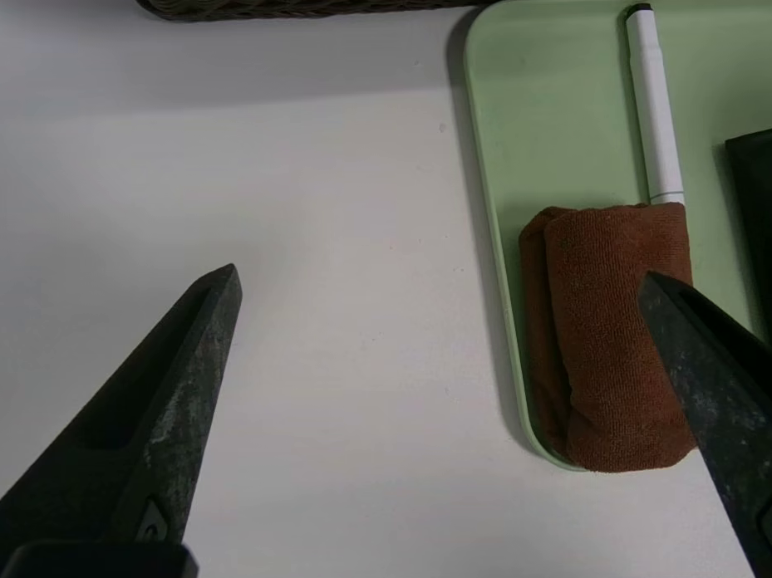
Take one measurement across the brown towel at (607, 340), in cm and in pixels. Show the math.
Real size ~ 12.5 cm
Edge pixels: (603, 209), (612, 471)
Size in the image = sqrt((612 - 603)**2 + (471 - 209)**2) = 262 px
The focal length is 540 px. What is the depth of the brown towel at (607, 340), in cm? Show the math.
Distance from the camera = focal length * real size / size in the image = 540 * 12.5 / 262 = 25.8 cm
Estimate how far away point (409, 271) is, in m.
0.294
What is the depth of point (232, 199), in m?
0.283
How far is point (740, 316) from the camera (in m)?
0.321
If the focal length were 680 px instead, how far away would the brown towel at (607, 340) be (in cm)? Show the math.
Distance from the camera = focal length * real size / size in the image = 680 * 12.5 / 262 = 32.4 cm
